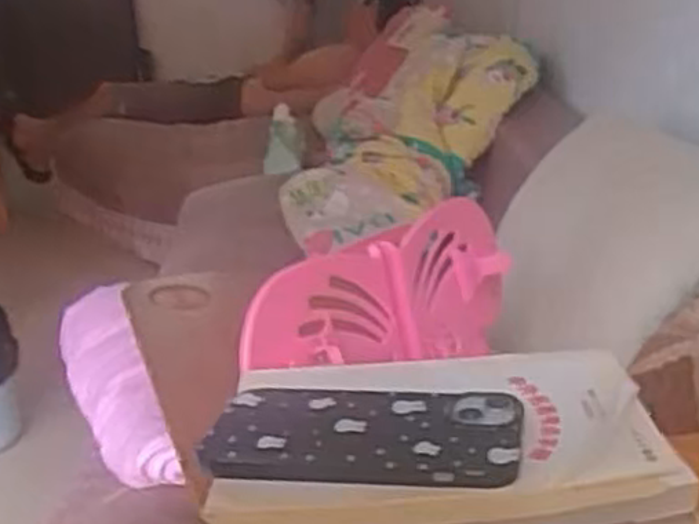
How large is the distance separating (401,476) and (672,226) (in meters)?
0.828

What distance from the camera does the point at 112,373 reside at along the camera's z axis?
1240 millimetres

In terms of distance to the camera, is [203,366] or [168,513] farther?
[203,366]

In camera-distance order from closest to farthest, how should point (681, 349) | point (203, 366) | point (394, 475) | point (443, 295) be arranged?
1. point (394, 475)
2. point (681, 349)
3. point (443, 295)
4. point (203, 366)

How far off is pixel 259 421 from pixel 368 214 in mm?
1533

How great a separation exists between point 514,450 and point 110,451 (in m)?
0.850

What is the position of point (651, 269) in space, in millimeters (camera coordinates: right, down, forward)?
(376, 9, 1144)

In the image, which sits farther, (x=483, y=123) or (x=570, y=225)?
(x=483, y=123)

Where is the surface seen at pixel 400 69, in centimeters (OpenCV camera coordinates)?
(14.2, -51.7, 258.8)

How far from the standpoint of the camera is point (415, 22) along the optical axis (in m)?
2.772

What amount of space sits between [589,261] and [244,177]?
1618 millimetres

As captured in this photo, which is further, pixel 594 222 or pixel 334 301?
pixel 594 222

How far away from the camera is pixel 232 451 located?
0.446 metres

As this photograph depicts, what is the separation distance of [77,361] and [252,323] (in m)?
0.557

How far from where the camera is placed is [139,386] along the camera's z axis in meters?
1.192

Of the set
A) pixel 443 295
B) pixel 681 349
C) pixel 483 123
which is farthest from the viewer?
pixel 483 123

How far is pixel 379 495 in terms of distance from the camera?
0.414m

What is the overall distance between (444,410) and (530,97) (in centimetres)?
175.5

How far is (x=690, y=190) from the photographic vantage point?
1.151m

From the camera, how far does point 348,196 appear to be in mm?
2018

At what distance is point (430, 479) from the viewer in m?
0.416

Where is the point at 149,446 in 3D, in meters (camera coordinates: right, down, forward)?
(-0.206, 0.194, 1.030)

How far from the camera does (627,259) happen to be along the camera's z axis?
1.163 metres
